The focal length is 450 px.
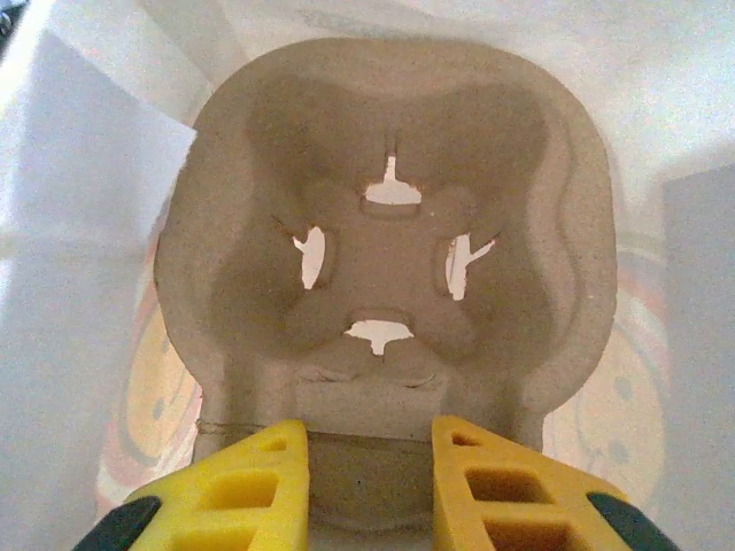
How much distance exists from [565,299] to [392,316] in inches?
2.29

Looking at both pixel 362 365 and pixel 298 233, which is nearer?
pixel 362 365

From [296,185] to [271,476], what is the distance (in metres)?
0.087

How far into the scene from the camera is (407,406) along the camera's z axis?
85 mm

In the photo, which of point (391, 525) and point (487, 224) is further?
point (487, 224)

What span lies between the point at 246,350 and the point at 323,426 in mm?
22

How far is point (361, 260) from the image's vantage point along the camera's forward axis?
0.476 feet

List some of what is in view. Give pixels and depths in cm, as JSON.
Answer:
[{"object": "cup carrier", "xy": [391, 253], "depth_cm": 14.6}]

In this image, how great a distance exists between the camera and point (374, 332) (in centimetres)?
13.9

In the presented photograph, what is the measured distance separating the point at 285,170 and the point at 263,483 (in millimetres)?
83

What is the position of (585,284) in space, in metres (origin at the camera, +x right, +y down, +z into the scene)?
(0.046, 0.001, 0.093)

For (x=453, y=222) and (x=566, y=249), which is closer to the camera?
(x=566, y=249)

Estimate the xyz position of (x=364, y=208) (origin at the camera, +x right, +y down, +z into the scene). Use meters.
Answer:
(0.001, -0.022, 0.148)

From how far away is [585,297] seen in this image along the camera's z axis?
9.3cm

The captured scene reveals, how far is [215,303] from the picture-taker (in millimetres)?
96

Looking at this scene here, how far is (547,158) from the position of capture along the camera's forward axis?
104mm

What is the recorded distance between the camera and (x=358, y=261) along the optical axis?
5.71 inches

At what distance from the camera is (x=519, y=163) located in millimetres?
114
